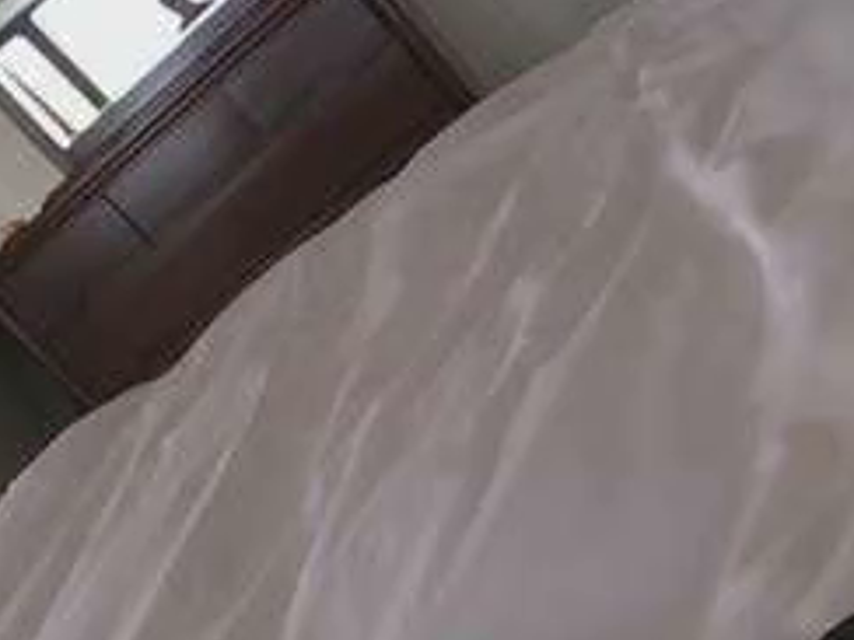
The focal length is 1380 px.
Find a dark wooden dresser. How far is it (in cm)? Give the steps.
Position in the image: (320, 96)
Opposite edges: (32, 353), (404, 18)
Span in pixels = √((404 - 32)² + (353 - 18)²) = 501 px
Physical span ≈ 111.4 cm
Depth = focal length · physical span / span in pixels = 1380 · 111.4 / 501 = 306.9 cm
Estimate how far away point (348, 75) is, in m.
2.90
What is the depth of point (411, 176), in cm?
140.9
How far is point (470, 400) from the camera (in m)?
0.69
